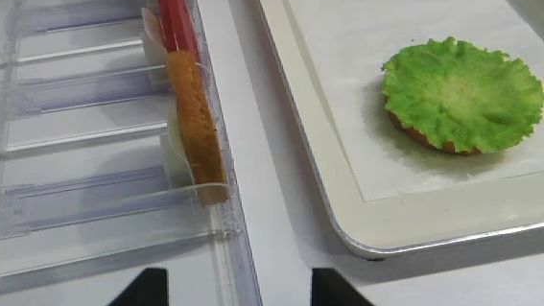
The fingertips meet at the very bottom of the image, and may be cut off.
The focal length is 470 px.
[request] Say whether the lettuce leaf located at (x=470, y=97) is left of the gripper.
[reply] Nope.
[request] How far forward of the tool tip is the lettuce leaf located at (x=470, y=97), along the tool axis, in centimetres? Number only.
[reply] 24.9
